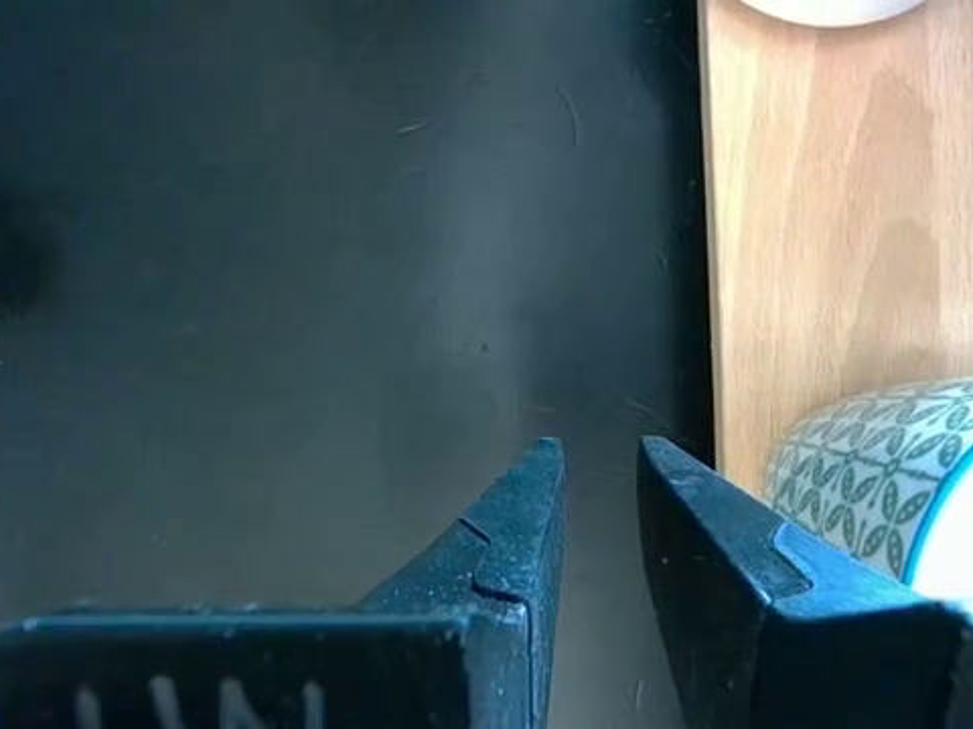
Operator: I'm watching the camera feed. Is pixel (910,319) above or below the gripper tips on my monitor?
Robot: In the picture, pixel (910,319) is above the gripper tips.
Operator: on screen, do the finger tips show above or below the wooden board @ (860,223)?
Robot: In the camera image, the finger tips are below the wooden board @ (860,223).
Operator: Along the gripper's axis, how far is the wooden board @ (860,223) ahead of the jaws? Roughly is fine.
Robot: The wooden board @ (860,223) is 12 centimetres ahead.
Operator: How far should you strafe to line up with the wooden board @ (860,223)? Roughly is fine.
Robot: From here, 9 centimetres right.
